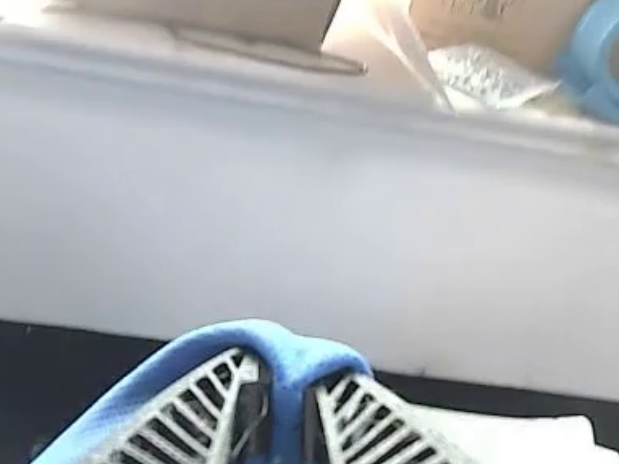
Looking at pixel 613,272 and the white cloth located at 529,450, what sits nearer the lens is the white cloth located at 529,450.
The z-distance from the camera to pixel 498,282 is 22.8 inches.
Pixel 227,374 is at a depth of 4.9 inches.
Measured from the camera, the closer of pixel 592,359 and pixel 94,173 is pixel 94,173.
